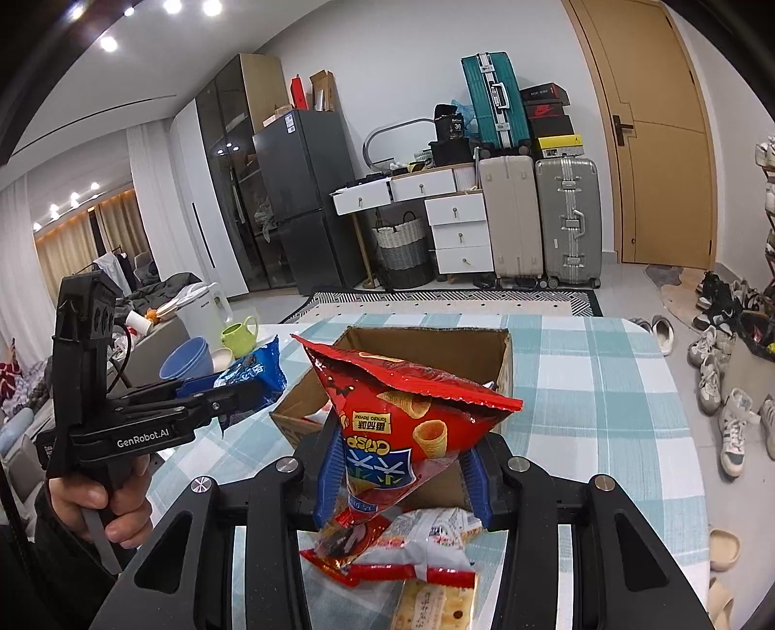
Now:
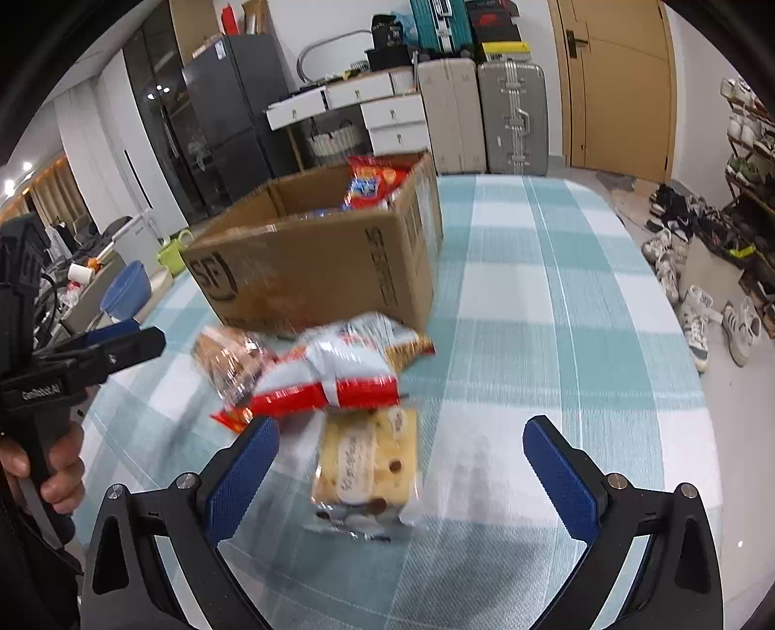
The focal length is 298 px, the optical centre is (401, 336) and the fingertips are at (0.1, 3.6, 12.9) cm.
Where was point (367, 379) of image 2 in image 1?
[451, 568]
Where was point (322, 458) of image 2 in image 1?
[402, 603]
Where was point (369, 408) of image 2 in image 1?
[448, 585]
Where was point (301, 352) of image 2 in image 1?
[399, 542]
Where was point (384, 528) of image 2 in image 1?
out of view
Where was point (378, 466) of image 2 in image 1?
[445, 613]
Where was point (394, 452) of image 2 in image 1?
[458, 604]
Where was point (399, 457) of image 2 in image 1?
[461, 608]
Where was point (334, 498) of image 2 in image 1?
out of view
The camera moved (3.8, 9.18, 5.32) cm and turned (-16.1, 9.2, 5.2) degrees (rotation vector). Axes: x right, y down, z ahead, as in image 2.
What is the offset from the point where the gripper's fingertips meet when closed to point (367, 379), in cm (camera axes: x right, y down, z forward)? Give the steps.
In image 1: (451, 568)
Lens distortion: too large to triangulate
Depth by eye: about 16.0 cm
Right of the camera = (x - centre x) * depth / focal length = (367 - 401) * 16.0 / 298 = -1.8 cm
Down from the camera = (y - centre y) * depth / focal length = (379 - 336) * 16.0 / 298 = 2.3 cm
From the fingertips = (right, down, depth) - fingertips = (-1.8, 2.3, 16.0) - (0.1, 3.6, 12.9) = (-1.9, -1.3, 3.1) cm
Between the fingers? no
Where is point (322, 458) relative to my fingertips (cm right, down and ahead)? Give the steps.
In image 1: (402, 603)
Lens distortion: too large to triangulate
Depth by eye: about 18.4 cm
Right of the camera: about -5.3 cm
Down from the camera: about 8.2 cm
From the fingertips = (right, down, depth) - fingertips = (-5.3, 8.2, 18.4) - (0.1, 3.6, 12.9) = (-5.4, 4.6, 5.5) cm
Between the fingers? no
